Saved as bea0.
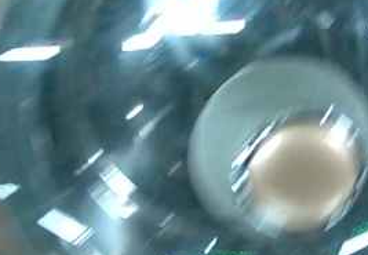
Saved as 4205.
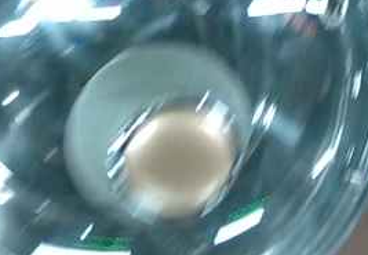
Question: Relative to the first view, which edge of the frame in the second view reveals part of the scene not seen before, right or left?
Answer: right

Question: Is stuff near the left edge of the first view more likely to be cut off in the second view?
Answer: yes

